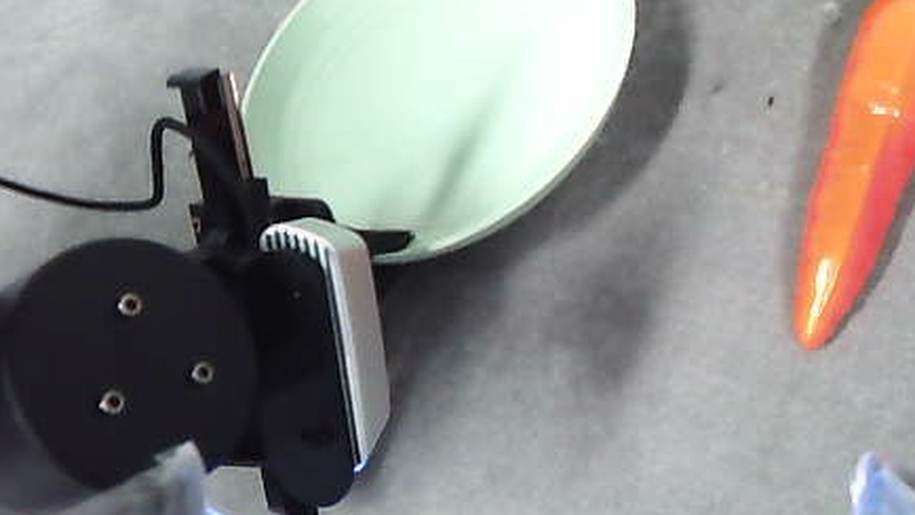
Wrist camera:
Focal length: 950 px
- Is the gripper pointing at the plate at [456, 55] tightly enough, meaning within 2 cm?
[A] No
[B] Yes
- A
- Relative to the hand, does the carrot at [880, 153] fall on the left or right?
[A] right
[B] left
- A
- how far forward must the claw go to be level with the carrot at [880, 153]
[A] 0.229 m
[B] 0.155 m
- A
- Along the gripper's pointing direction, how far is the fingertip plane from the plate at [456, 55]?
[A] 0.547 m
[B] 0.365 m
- B
